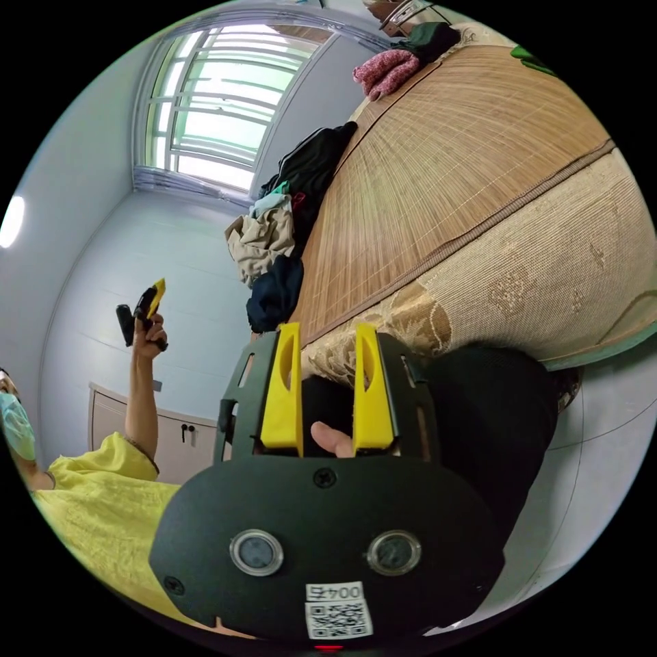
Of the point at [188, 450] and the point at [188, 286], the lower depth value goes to the point at [188, 450].
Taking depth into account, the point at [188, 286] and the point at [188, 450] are 1.81 meters apart.
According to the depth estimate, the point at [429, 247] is 0.18 meters from the camera.
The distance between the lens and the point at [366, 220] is 0.35 meters.
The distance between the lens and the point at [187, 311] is 1.79 meters.
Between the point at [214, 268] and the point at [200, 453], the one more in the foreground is the point at [200, 453].
